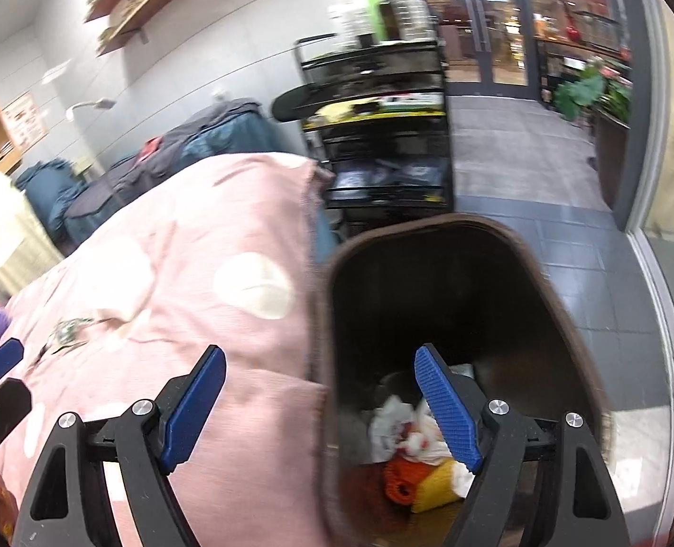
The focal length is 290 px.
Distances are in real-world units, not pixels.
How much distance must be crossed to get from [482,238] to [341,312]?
16.8 centimetres

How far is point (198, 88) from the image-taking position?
1208 mm

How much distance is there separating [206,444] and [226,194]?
11.66 inches

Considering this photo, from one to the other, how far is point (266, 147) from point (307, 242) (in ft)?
3.20

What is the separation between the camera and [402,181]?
0.72 m

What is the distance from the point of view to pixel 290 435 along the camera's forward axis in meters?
0.15

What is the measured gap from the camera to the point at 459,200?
1417 millimetres

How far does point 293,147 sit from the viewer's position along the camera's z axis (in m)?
1.33

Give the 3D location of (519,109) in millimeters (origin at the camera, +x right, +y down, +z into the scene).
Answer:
(2183, -1925, 2553)

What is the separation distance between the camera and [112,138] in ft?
5.54

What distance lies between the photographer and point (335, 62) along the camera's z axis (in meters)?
0.58

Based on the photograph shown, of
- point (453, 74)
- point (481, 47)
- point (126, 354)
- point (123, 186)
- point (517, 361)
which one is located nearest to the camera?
point (126, 354)

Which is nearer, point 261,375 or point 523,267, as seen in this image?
point 261,375

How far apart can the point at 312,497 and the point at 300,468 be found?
0.071 ft

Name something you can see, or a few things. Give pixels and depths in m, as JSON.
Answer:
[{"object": "dark brown plastic bin", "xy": [486, 299], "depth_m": 0.322}]

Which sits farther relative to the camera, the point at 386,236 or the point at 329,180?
the point at 329,180

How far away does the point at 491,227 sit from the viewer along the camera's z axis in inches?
10.62

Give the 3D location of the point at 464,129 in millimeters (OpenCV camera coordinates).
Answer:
(1229, -1372, 2358)
